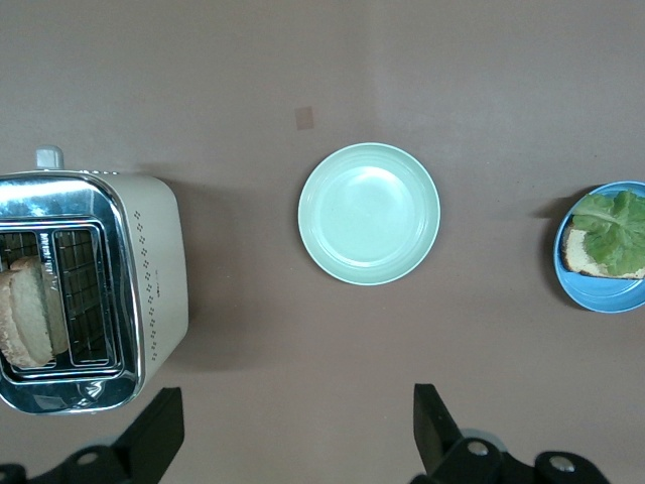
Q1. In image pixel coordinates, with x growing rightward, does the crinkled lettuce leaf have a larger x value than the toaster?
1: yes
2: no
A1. 1: yes

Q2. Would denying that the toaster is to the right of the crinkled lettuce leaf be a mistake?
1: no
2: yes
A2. 1: no

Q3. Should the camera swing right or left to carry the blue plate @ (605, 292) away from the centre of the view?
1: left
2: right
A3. 1: left

